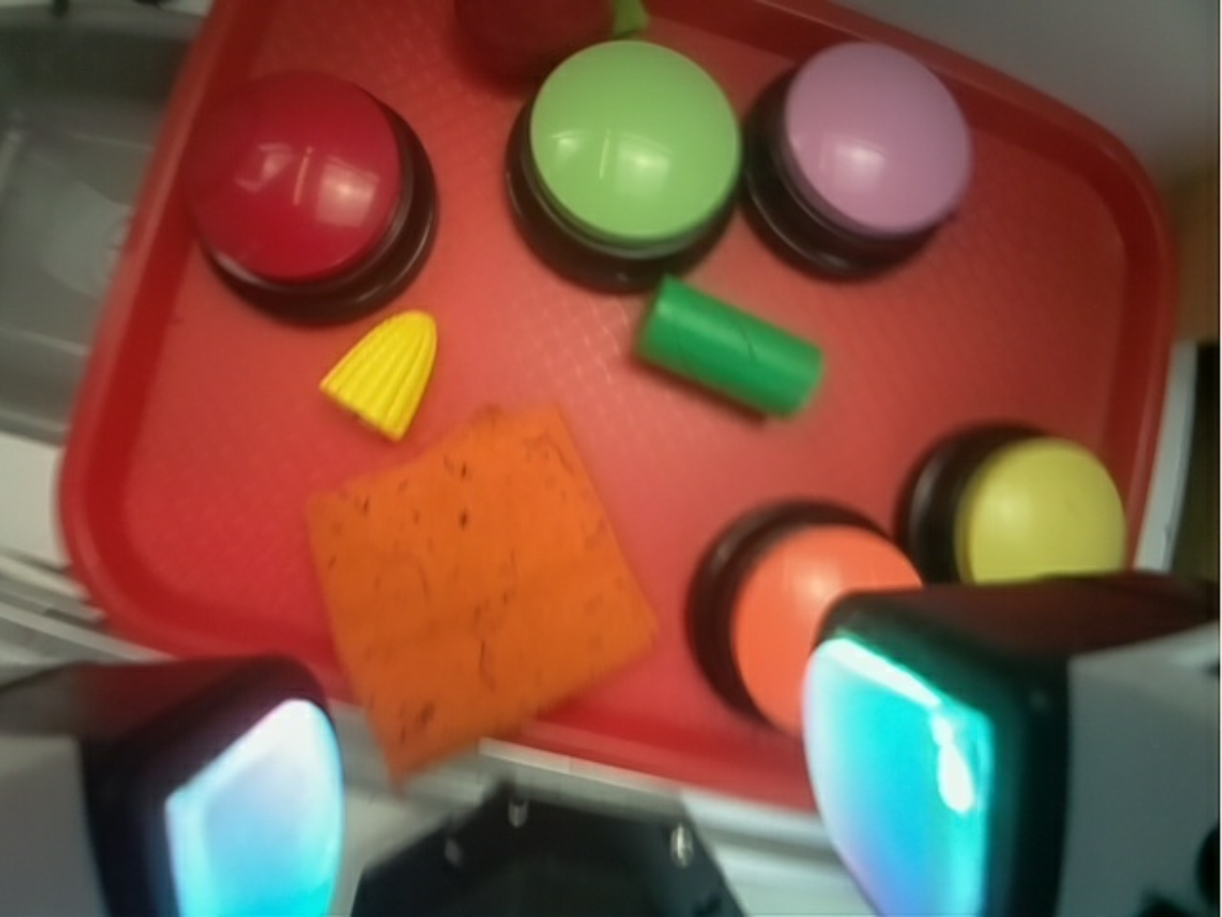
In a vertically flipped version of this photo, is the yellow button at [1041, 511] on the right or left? Right
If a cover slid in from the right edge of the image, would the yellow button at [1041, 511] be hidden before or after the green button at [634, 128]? Before
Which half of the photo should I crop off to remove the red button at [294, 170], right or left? Left
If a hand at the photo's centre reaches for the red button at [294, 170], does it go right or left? Left
